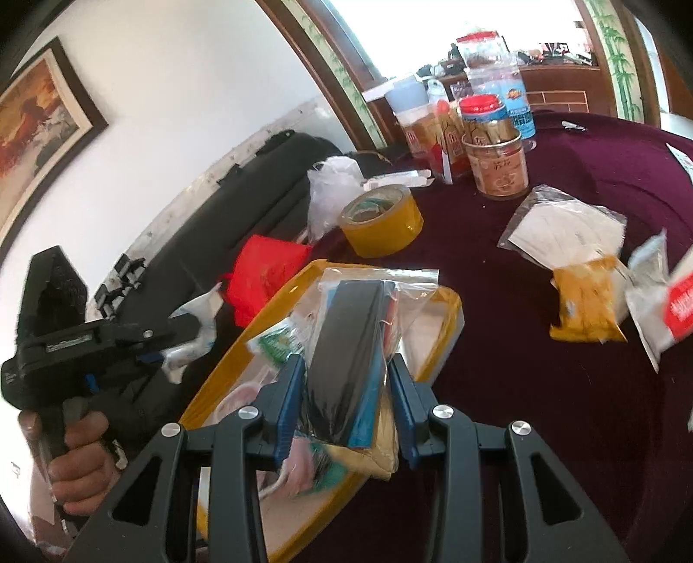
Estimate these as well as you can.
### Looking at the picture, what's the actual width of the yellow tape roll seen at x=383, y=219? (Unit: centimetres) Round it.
10 cm.

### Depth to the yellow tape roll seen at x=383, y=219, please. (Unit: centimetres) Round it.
30 cm.

